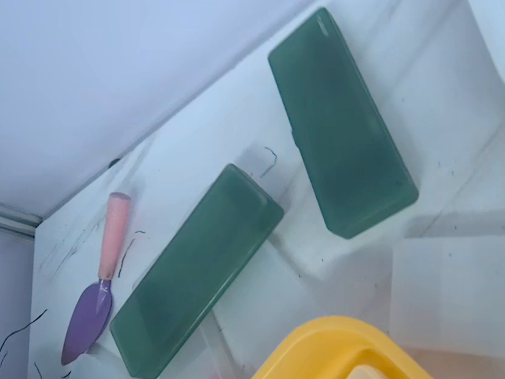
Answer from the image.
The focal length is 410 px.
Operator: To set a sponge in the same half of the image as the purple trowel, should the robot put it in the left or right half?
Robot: left
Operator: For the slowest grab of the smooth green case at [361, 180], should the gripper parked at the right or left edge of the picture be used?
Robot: left
